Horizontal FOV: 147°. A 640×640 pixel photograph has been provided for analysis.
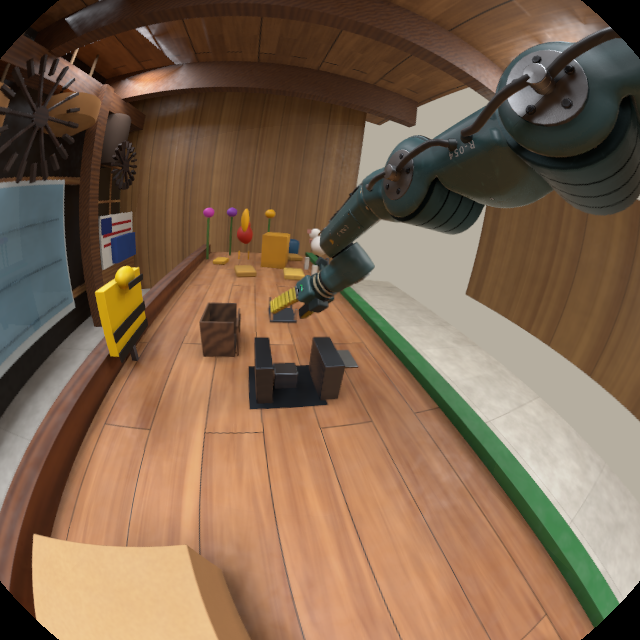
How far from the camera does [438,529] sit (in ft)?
0.99

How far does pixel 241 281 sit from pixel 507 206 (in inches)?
55.69

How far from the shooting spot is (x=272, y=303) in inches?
24.03

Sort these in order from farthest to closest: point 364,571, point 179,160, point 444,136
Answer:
point 179,160, point 364,571, point 444,136

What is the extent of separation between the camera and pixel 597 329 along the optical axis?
2312 mm

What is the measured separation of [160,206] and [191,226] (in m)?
0.61

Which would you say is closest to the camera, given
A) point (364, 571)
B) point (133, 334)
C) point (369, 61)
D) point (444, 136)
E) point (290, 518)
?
point (444, 136)

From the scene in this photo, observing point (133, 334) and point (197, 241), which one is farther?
point (197, 241)

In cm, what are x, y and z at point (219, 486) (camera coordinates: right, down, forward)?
(-18.2, 30.1, 35.5)

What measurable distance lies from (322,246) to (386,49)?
2678mm

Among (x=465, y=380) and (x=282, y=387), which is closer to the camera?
(x=282, y=387)

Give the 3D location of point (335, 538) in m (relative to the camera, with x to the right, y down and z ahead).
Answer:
(0.025, 0.357, 0.296)

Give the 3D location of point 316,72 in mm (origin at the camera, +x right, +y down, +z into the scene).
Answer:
(-41, -2933, 1908)

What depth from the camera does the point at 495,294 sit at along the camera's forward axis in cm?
472.9

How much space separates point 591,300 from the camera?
2.43m

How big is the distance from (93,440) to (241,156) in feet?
12.05

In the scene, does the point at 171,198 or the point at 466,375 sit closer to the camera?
the point at 466,375

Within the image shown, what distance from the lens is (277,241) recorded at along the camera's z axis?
169.0 cm

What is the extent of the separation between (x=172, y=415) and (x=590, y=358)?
5402mm

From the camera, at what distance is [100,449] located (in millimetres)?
328

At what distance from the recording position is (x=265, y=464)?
421mm

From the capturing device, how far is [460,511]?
1.087 ft

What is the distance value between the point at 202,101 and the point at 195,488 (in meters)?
4.23
